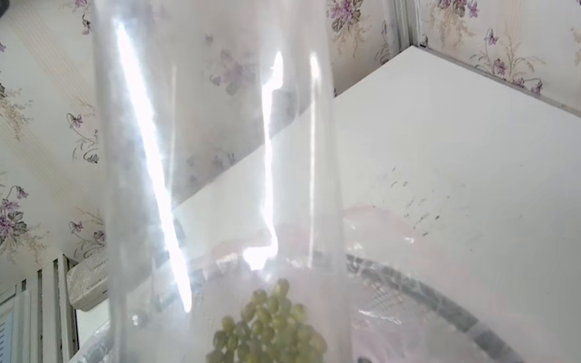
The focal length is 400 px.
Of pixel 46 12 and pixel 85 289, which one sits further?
pixel 85 289

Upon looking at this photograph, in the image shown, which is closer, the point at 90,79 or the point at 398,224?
the point at 398,224

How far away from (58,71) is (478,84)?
2.034 ft

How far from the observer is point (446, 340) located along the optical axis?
167 millimetres

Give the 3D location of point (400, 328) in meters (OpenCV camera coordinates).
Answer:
(0.047, 0.060, 0.186)

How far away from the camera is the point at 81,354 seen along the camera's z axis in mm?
199

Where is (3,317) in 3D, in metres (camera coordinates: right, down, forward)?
(-0.461, 0.203, 0.605)

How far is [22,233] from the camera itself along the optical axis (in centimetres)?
60.6

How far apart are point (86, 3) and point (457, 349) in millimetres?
542

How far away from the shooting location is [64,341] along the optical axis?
544 mm

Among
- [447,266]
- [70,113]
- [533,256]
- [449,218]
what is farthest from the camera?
[70,113]

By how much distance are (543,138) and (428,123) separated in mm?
139

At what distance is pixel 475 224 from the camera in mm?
495

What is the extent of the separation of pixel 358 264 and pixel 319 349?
122mm

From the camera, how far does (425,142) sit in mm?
597

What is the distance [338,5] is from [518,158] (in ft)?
1.177

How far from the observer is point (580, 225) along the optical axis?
1.518 feet

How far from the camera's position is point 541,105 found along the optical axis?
0.582 metres

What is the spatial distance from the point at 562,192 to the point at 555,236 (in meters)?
0.059

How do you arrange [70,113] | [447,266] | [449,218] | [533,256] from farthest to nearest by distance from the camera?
[70,113] > [449,218] > [533,256] > [447,266]

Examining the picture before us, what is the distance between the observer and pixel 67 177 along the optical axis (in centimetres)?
59.6

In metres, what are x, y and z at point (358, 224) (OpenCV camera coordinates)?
(0.032, 0.019, 0.201)

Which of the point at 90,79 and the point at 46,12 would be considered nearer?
the point at 46,12
